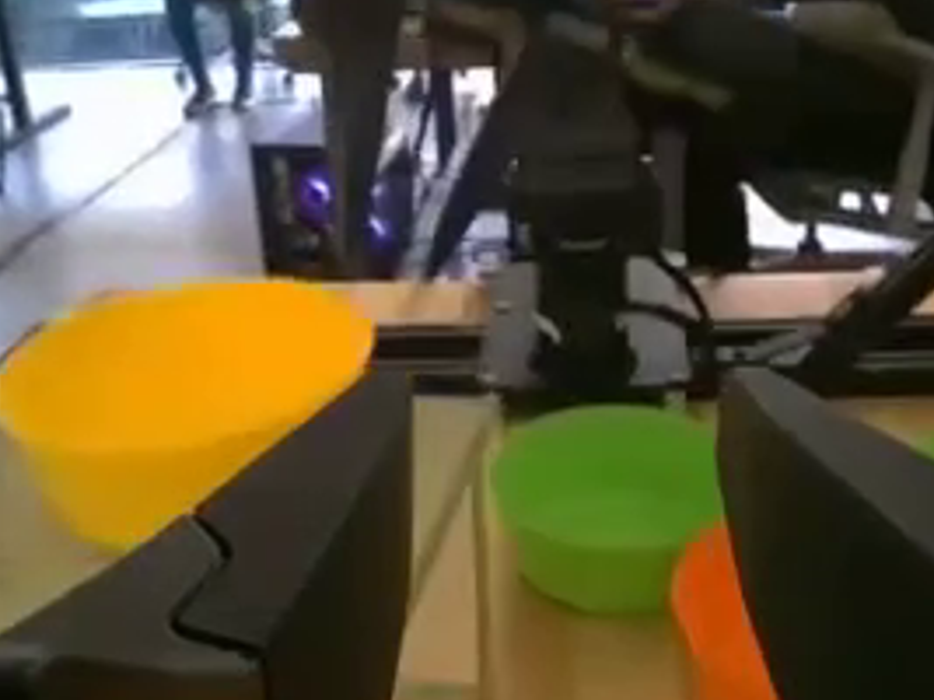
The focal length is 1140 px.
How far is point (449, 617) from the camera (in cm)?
50.6
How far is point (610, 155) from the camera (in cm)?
62.8
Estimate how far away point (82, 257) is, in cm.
322.3
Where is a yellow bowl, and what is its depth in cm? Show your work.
Location: (155, 390)
Edges: (36, 479), (297, 283)
Apparent size = √((297 − 36)² + (479 − 283)²) = 326 px
True size ≈ 10.3 cm
Depth = focal length × true size ÷ apparent size = 1140 × 10.3 ÷ 326 = 36.0 cm
